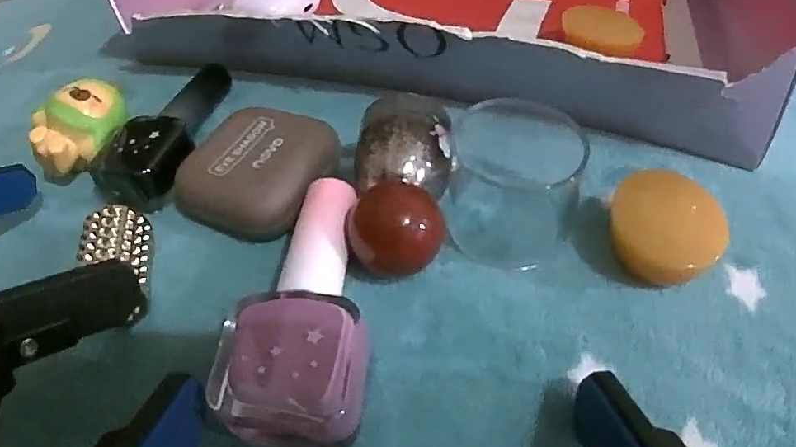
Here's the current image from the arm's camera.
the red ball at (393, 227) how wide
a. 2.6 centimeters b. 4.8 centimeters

a

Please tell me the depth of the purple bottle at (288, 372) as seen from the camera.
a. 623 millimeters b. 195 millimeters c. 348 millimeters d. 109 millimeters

d

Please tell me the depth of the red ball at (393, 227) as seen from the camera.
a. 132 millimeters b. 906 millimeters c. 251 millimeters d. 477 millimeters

a

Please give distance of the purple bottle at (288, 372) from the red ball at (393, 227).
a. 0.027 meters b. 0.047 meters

b

